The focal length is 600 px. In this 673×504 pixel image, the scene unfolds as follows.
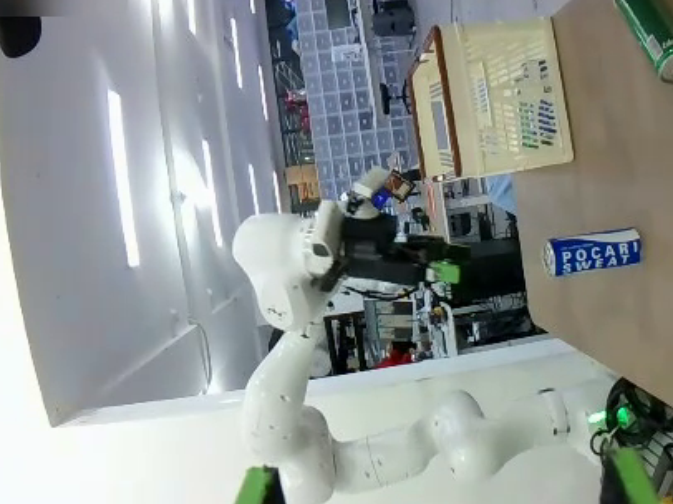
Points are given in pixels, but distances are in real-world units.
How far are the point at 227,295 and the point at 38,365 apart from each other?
116.73 inches

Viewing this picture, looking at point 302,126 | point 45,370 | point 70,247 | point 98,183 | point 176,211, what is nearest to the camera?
point 45,370

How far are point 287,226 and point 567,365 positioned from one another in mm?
1508

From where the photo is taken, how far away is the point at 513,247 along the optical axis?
3447 mm

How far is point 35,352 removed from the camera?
7.306ft

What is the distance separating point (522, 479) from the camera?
2080 mm

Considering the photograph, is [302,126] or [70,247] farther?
[302,126]

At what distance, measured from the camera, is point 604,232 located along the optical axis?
32.72 inches

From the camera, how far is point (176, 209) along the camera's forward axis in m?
4.29

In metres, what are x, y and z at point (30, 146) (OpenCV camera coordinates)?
(-1.387, -0.481, 2.452)

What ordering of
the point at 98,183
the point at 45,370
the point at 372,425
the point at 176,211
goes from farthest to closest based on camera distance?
1. the point at 176,211
2. the point at 98,183
3. the point at 45,370
4. the point at 372,425

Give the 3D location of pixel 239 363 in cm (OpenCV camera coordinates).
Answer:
(-84.0, 94.5, 502.9)

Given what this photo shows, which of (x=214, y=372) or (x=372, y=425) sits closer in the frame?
(x=372, y=425)

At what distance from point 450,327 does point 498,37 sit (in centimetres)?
241.5

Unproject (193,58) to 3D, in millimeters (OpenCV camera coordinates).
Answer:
(-1356, -1789, 5301)

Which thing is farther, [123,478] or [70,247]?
[70,247]

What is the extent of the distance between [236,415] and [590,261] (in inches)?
61.77

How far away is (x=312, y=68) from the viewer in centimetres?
630.5

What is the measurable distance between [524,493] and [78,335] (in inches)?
81.13

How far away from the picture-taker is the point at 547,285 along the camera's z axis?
115.7 cm

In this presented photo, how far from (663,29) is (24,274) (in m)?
2.40

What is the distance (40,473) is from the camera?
7.126 ft

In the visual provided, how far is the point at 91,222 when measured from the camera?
2.96m
